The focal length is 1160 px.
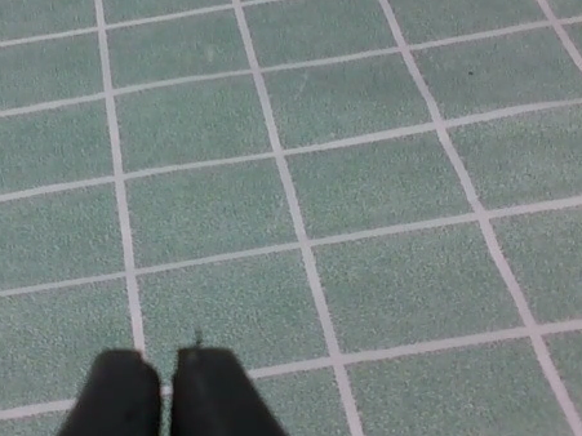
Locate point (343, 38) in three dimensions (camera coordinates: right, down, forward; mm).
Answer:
(17, -57, 373)

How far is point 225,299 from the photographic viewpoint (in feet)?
0.984

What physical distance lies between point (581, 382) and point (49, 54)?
193mm

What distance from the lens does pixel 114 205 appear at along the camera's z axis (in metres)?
0.324

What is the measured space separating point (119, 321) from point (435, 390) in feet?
0.259

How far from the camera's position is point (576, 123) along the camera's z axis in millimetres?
343

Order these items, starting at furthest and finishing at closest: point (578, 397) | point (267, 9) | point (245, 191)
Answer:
point (267, 9) → point (245, 191) → point (578, 397)

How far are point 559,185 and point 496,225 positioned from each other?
0.023 metres

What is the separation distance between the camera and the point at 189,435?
97 millimetres

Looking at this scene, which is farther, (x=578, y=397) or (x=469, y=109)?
(x=469, y=109)

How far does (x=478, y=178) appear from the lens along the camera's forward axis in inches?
12.91

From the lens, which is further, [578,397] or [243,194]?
[243,194]

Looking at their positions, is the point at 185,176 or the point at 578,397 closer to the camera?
the point at 578,397

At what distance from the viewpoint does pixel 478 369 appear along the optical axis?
28.4cm

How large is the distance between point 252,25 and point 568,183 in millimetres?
115

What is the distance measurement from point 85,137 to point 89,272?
0.178ft

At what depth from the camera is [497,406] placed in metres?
0.277

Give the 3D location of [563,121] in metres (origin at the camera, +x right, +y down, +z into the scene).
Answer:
(0.076, -0.028, 0.343)

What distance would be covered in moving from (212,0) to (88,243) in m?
0.114

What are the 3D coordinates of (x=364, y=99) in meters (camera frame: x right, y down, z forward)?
(0.022, -0.035, 0.352)

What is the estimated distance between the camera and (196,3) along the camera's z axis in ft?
1.275

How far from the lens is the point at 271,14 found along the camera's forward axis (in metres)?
0.382

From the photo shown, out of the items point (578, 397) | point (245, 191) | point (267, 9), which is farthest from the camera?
point (267, 9)
